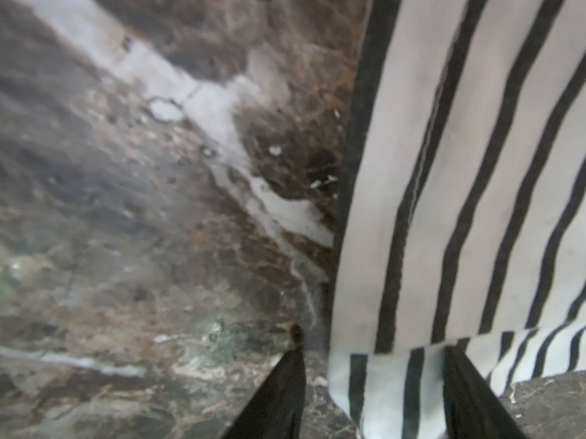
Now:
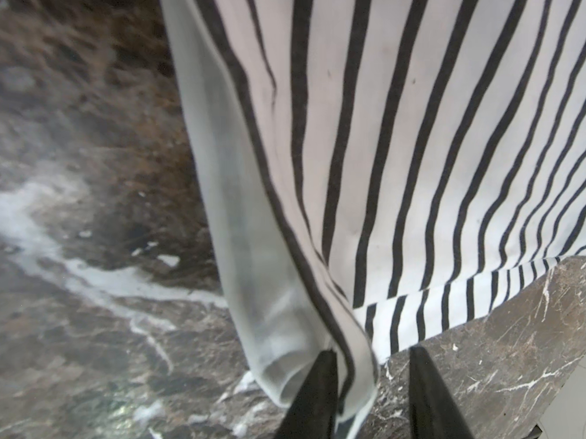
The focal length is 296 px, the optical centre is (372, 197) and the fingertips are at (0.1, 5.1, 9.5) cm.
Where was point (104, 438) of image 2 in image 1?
[243, 373]
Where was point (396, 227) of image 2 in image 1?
out of view
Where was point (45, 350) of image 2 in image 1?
[216, 270]
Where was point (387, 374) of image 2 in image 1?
[511, 396]
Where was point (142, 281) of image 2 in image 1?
[311, 220]
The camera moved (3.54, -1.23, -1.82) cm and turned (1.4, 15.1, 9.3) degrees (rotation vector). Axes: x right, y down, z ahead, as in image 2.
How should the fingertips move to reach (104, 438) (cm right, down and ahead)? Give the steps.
Same point in image 1: (243, 373)
Lens distortion: small
With the camera's turn undone = (243, 373) rotated by (-1.4, -15.1, -9.3) degrees = (171, 441)
Disparity in x = 171 - 104 = 67 px
Pixels from centre = 171 - 372 = -201 px
Depth = (focal length · move right - pixels from centre · move ahead) / disparity = (296 · 3.54 - (-201) · (-1.82)) / 67 = (1047.84 - 365.82) / 67 = 682.02 / 67 = 10.2 cm
Right of the camera ≈ -9.3 cm
Down from the camera ≈ 7.8 cm
Offset = (right, down, depth) - fingertips = (-9.3, 7.8, 10.2) - (0.1, 5.1, 9.5) = (-9.4, 2.7, 0.7) cm
Would closing now pinch that exact spot? no
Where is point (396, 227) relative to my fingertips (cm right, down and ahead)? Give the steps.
Same point in image 1: out of view, so can't triangulate
Depth ≈ 12.9 cm
Right of the camera = (x - centre x) · depth / focal length = (396 - 372) · 12.9 / 296 = 1.0 cm
Down from the camera = (y - centre y) · depth / focal length = (227 - 197) · 12.9 / 296 = 1.3 cm
Offset = (right, down, depth) - fingertips = (1.0, 1.3, 12.9) - (0.1, 5.1, 9.5) = (0.9, -3.8, 3.4) cm
Would closing now pinch that exact spot? no
